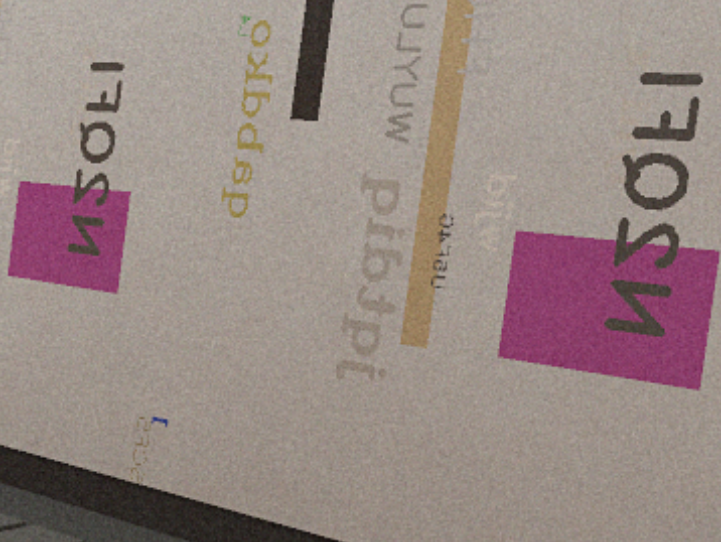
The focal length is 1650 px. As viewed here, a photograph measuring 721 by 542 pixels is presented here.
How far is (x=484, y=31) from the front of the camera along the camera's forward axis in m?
0.291

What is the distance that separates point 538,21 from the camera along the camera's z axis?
0.929 feet

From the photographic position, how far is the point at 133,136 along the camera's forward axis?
34.9 centimetres

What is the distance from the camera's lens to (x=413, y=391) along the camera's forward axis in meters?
0.293

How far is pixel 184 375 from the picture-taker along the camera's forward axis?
0.333m

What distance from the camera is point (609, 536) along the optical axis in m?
0.265

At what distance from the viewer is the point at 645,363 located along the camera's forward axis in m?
0.263

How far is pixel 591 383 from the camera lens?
270 mm
